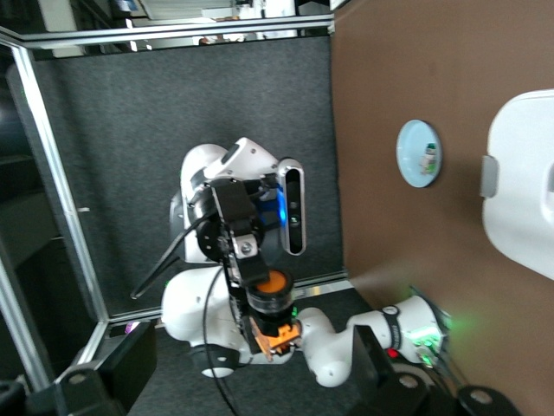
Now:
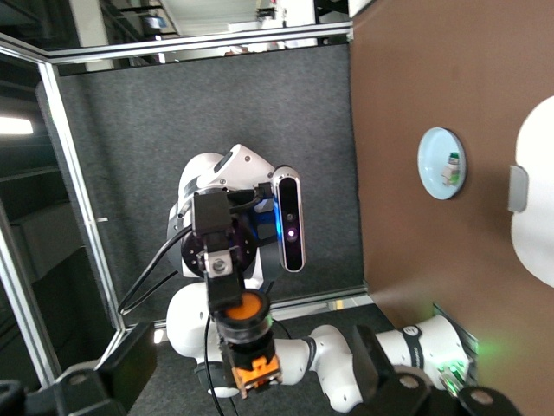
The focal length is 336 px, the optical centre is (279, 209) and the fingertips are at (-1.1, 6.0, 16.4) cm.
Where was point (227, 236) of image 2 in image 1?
[250, 221]
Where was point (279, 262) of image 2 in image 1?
[278, 246]
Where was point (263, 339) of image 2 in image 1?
[288, 310]
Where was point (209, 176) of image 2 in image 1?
[216, 167]
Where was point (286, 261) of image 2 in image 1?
[289, 245]
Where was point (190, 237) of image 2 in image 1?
[207, 224]
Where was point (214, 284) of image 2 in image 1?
[243, 264]
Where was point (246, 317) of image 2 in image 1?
[274, 291]
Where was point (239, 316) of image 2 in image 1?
[268, 290]
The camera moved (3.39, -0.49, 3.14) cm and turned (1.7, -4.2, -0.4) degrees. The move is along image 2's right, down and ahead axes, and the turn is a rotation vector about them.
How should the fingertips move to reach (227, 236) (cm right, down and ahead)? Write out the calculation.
In image 1: (250, 221)
Lens distortion: small
With the camera's turn undone = (250, 221) rotated by (-1.7, 4.2, 0.4) degrees = (275, 231)
Disparity in x = 275 - 227 = 48 px
Pixels from centre = 275 - 279 = -4 px
Depth = (focal length × move right - pixels from centre × move ahead) / disparity = (336 × 3.39 - (-4) × 3.14) / 48 = (1139.04 - (-12.56)) / 48 = 1151.6 / 48 = 24.0 cm
Right of the camera = (x - centre x) × depth / focal length = (227 - 279) × 24.0 / 336 = -3.7 cm
Down from the camera = (y - centre y) × depth / focal length = (236 - 209) × 24.0 / 336 = 1.9 cm
Offset = (right, down, depth) - fingertips = (-3.7, 1.9, 24.0) - (-1.1, 6.0, 16.4) = (-2.6, -4.1, 7.6) cm
Would closing now pinch that exact spot? no
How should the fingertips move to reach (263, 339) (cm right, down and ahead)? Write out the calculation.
In image 1: (288, 310)
Lens distortion: small
With the camera's turn undone = (288, 310) rotated by (-1.7, 4.2, 0.4) degrees = (312, 322)
Disparity in x = 312 - 263 = 49 px
Pixels from centre = 312 - 279 = 33 px
Depth = (focal length × move right - pixels from centre × move ahead) / disparity = (336 × 3.39 - 33 × 3.14) / 49 = (1139.04 - 103.62) / 49 = 1035.42 / 49 = 21.1 cm
Right of the camera = (x - centre x) × depth / focal length = (263 - 279) × 21.1 / 336 = -1.0 cm
Down from the camera = (y - centre y) × depth / focal length = (339 - 209) × 21.1 / 336 = 8.2 cm
Offset = (right, down, depth) - fingertips = (-1.0, 8.2, 21.1) - (-1.1, 6.0, 16.4) = (0.1, 2.2, 4.7) cm
Would closing now pinch that exact spot? no
